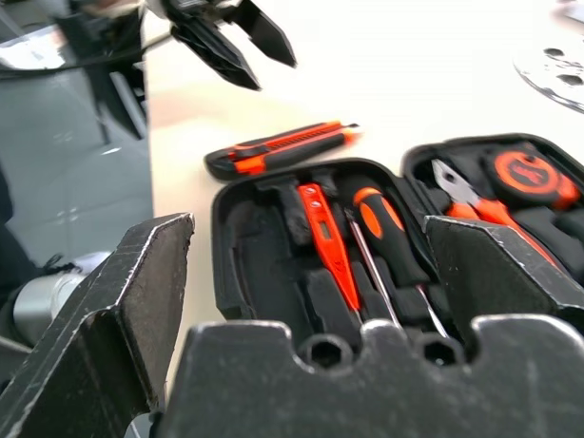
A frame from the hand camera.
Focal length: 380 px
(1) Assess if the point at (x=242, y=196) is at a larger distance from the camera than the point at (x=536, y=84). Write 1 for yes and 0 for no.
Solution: 0
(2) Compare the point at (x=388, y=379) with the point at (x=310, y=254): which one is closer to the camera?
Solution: The point at (x=388, y=379)
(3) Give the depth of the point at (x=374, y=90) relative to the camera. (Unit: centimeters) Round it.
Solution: Approximately 42cm
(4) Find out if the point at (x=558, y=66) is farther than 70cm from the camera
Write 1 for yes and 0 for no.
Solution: 0
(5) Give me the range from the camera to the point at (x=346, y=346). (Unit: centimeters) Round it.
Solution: Approximately 5cm
